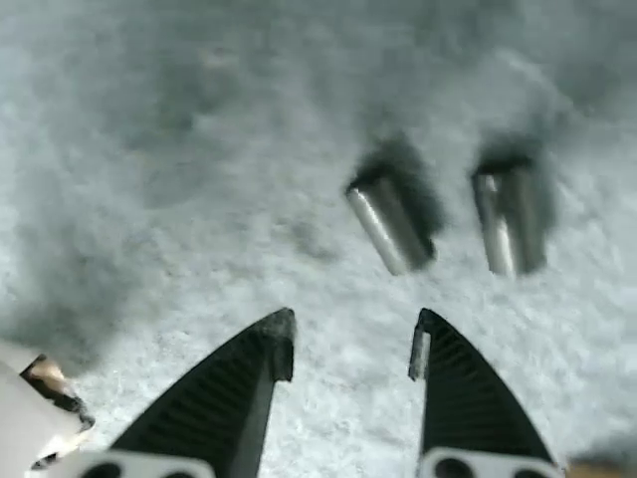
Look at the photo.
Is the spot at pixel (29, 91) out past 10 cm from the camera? yep
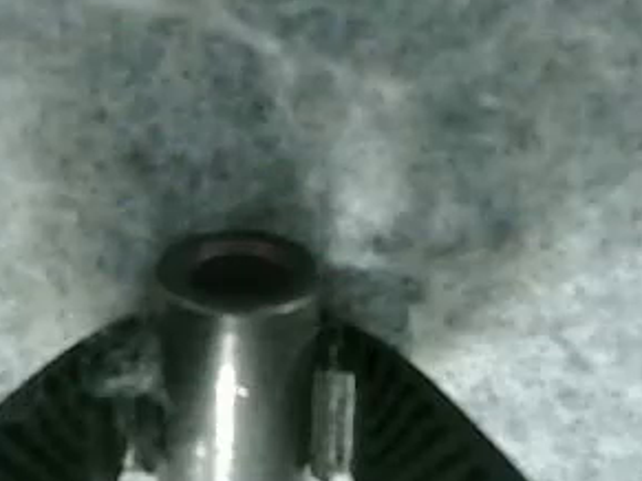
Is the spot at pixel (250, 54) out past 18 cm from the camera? nope
